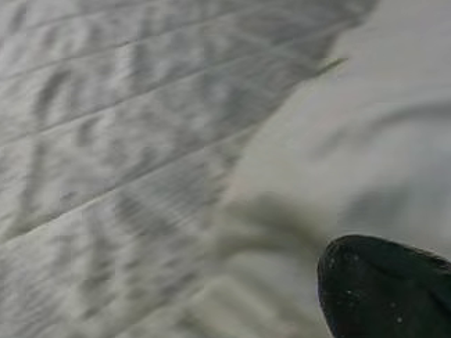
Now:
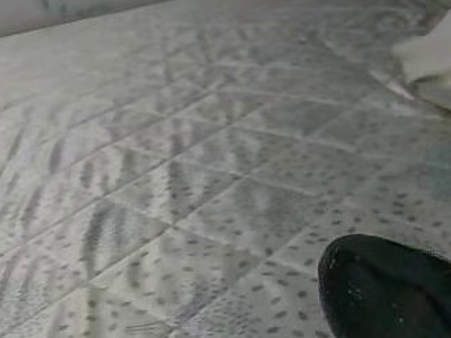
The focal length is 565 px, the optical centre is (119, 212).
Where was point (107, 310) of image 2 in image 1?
[52, 161]
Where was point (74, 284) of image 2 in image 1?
[22, 133]
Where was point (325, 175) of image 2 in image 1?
[284, 82]
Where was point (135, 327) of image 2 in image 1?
[79, 178]
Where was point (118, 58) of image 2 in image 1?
out of view
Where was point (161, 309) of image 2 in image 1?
[107, 168]
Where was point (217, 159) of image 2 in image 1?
[183, 50]
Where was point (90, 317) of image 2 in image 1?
[34, 164]
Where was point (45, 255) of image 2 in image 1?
out of view
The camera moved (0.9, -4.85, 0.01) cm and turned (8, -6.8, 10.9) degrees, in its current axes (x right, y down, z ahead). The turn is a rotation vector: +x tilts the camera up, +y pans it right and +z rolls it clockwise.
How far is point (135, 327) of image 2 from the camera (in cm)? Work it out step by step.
In image 1: (79, 178)
Lens distortion: small
With the camera's turn undone = (79, 178) rotated by (-8, 6.8, -10.9) degrees = (148, 258)
Parallax in y = 258 - 327 = -69 px
Pixels from centre = 258 - 212 = 46 px
Depth = (focal length * move down - pixels from centre * move ahead) / parallax = (565 * (-4.85) - 46 * 0.01) / (-69) = (-2740.25 - 0.46) / (-69) = -2740.71 / (-69) = 39.7 cm
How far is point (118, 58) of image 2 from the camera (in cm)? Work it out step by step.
In image 1: out of view, so can't triangulate
Depth ≈ 101.0 cm
